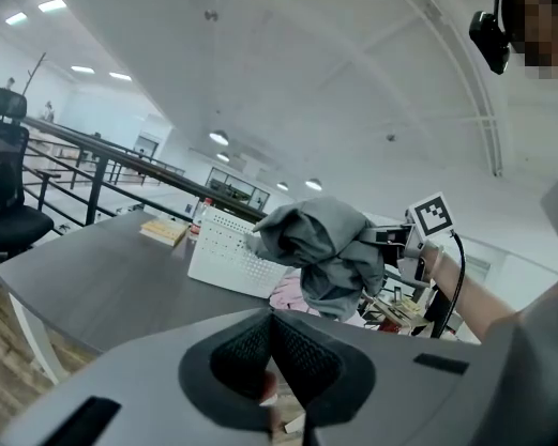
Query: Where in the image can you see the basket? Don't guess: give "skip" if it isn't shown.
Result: <226, 259>
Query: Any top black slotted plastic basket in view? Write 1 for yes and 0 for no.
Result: 0
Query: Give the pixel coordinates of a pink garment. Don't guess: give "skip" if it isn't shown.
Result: <295, 293>
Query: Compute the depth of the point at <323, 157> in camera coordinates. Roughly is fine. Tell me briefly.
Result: 487 centimetres, roughly.
